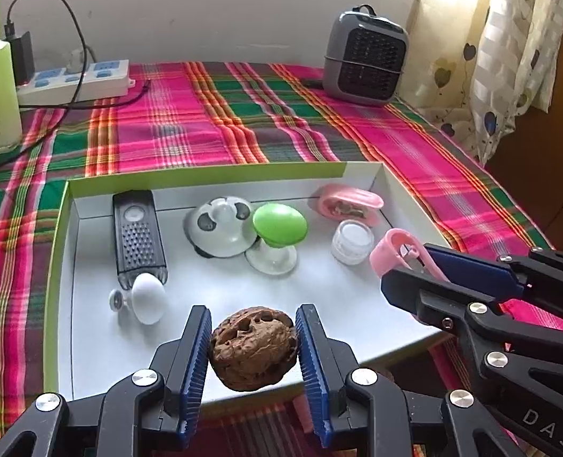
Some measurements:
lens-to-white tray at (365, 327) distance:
0.188 metres
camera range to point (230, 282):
0.191 metres
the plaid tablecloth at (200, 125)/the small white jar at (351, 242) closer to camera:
The small white jar
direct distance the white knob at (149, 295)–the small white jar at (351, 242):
0.130 metres
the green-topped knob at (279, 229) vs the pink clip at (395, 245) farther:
The green-topped knob
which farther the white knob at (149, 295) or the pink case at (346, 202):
The pink case
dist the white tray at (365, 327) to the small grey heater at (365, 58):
0.361 metres
